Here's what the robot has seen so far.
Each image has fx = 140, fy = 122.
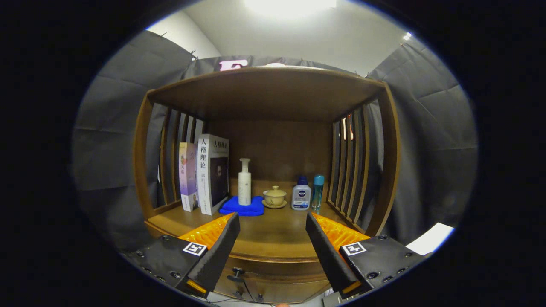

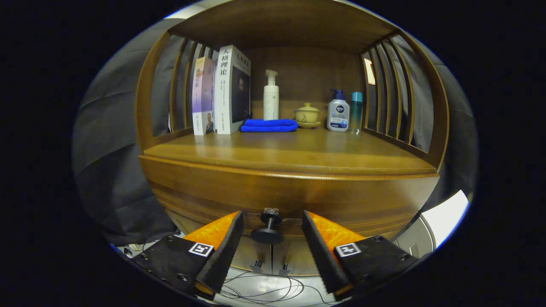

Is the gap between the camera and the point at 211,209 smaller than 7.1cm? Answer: nope
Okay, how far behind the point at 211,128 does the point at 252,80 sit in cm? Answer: 8.5
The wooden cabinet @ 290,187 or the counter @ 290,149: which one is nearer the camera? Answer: wooden cabinet
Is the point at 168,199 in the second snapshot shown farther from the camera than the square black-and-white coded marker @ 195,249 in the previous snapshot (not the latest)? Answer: yep
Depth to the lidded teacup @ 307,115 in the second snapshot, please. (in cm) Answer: 35.2
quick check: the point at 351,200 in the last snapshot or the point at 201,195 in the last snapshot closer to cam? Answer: point at 351,200 in the last snapshot
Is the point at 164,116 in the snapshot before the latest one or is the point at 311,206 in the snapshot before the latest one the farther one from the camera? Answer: point at 164,116 in the snapshot before the latest one
